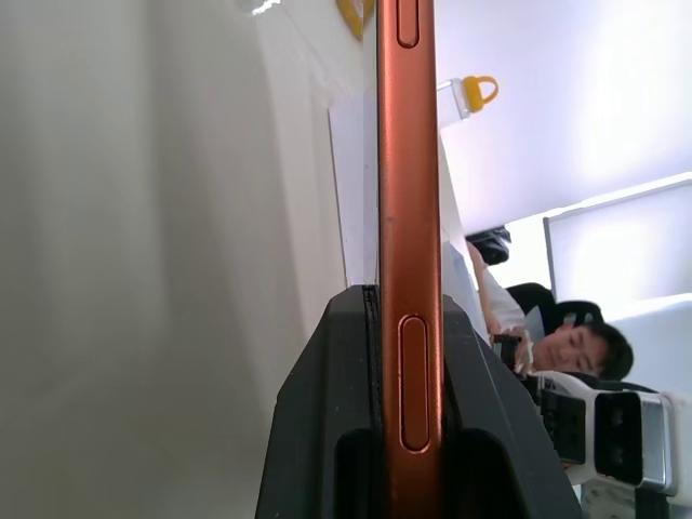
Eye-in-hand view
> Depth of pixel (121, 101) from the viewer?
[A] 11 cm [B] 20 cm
A
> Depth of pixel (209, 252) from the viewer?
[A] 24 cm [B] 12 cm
B
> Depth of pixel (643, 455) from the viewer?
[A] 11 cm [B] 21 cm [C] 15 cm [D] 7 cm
B
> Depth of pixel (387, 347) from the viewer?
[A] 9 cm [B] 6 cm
B
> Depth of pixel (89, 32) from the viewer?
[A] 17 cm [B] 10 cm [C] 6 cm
B
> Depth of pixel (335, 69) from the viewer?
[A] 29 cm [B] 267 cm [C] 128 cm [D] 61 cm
A
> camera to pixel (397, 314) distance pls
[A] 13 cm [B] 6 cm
B
